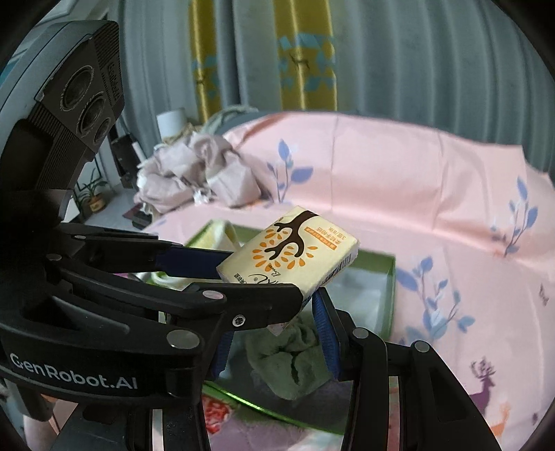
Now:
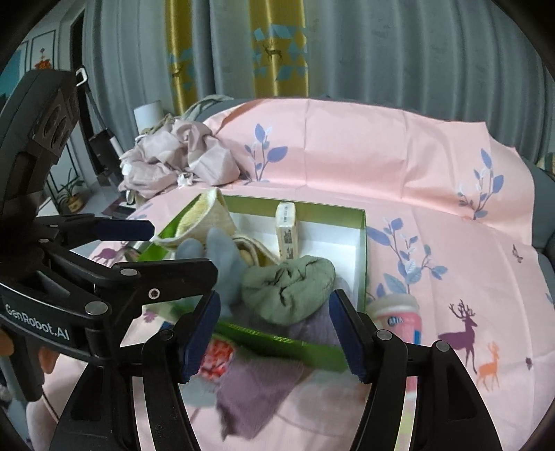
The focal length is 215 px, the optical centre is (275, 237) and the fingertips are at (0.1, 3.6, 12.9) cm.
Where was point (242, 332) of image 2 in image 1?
[242, 402]
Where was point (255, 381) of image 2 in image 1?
[248, 443]
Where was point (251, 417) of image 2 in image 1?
out of view
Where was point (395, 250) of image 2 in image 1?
[422, 297]
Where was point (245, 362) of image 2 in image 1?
[240, 425]
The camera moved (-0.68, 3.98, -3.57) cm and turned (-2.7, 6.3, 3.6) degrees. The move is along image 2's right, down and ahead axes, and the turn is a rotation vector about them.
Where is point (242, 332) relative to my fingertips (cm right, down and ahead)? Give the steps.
Match in image 1: (242, 402)
Lens distortion: too large to triangulate
Estimated depth ≈ 16.2 cm
Right of the camera ≈ -2.6 cm
Down from the camera ≈ 7.7 cm
From the fingertips = (right, down, depth) − fingertips = (-2.6, 7.7, 16.2) − (0.1, 3.6, 12.9) = (-2.7, 4.1, 3.3) cm
If I closed now, would that point be between the fingertips? no
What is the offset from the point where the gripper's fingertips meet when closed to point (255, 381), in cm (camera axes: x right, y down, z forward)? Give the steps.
Match in image 1: (248, 443)
Lens distortion: too large to triangulate
Estimated depth ≈ 15.2 cm
Right of the camera ≈ -1.6 cm
Down from the camera ≈ 12.2 cm
From the fingertips = (right, down, depth) − fingertips = (-1.6, 12.2, 15.2) − (0.1, 3.6, 12.9) = (-1.7, 8.6, 2.3) cm
If I closed now, would that point be between the fingertips? no
